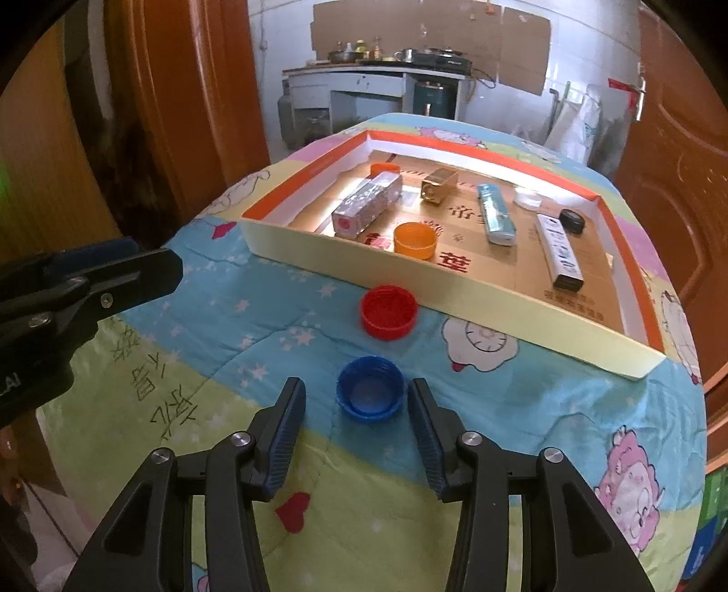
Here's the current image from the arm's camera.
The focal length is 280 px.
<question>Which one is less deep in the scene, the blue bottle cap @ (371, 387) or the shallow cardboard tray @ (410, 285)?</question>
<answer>Between the blue bottle cap @ (371, 387) and the shallow cardboard tray @ (410, 285), the one more in the foreground is the blue bottle cap.</answer>
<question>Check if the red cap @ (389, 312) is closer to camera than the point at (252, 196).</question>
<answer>yes</answer>
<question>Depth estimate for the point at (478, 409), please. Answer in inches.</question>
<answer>The camera is separated from the point at (478, 409) by 4.7 in.</answer>
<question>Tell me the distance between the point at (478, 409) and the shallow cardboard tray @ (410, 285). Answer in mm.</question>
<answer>Taking depth into account, the point at (478, 409) and the shallow cardboard tray @ (410, 285) are 74 mm apart.</answer>
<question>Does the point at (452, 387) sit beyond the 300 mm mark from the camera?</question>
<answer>no</answer>
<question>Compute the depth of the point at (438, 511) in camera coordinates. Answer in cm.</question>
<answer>In this image, the depth of the point at (438, 511) is roughly 9.2 cm.</answer>
